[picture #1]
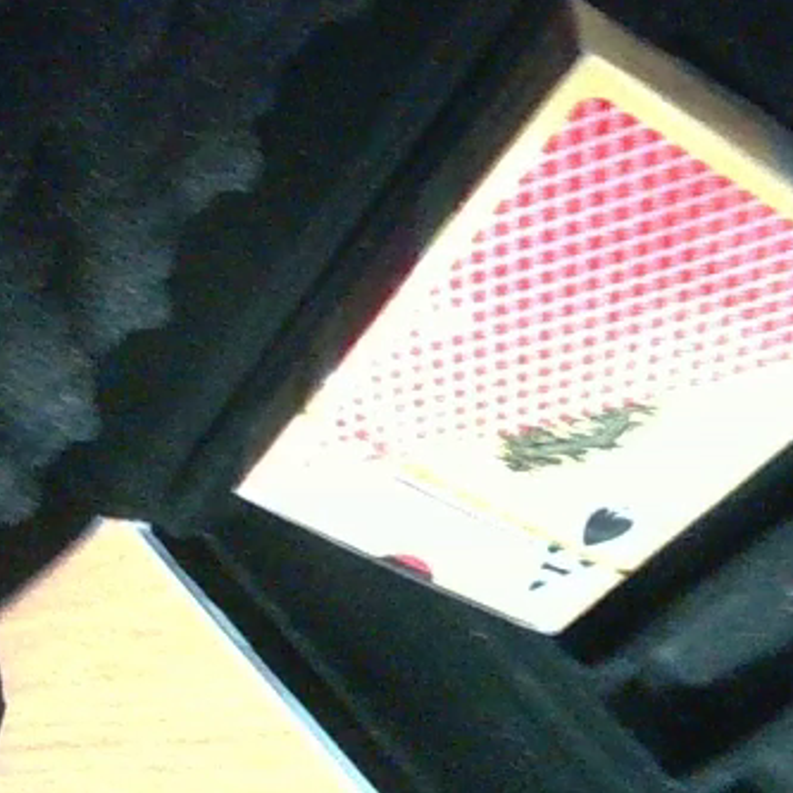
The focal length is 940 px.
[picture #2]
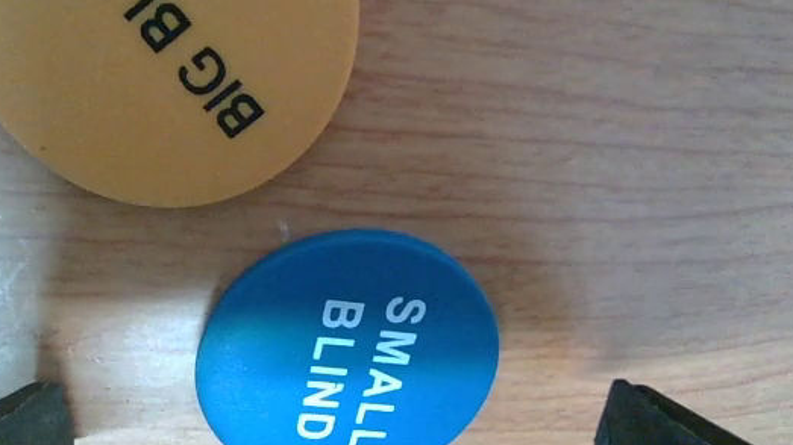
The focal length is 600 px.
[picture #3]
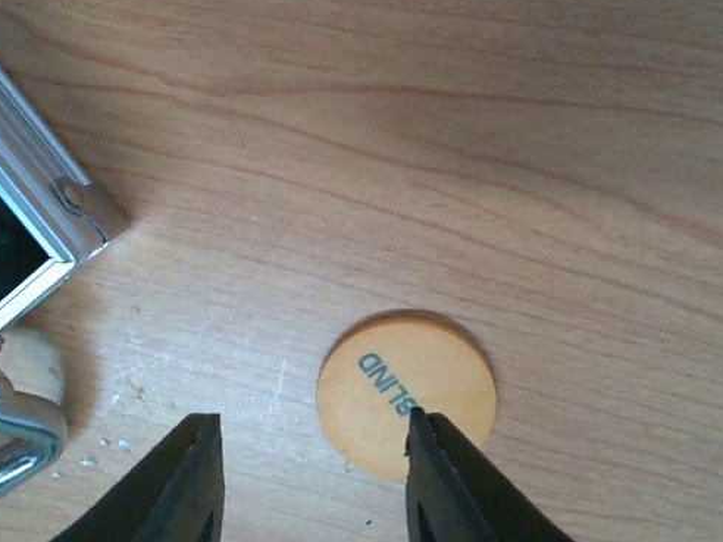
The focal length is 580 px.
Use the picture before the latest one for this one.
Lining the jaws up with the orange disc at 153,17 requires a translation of 0.9 inches left and 2.4 inches up.
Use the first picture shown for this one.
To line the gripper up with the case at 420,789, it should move 0.1 inches right and 3.9 inches down.
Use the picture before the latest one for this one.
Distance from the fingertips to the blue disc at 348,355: 0.4 inches.
